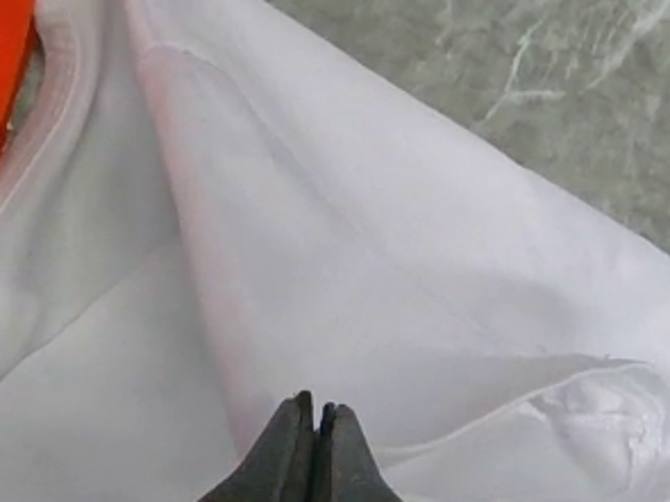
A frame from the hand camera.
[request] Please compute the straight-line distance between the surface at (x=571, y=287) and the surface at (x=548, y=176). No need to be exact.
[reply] 5 centimeters
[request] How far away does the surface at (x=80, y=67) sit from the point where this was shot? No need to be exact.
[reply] 26 centimeters
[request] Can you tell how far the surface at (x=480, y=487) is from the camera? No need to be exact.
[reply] 30 centimeters
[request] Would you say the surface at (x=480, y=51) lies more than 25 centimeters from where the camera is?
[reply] Yep
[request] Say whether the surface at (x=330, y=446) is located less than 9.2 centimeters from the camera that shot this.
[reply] Nope
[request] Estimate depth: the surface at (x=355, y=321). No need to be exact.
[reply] 29 centimeters
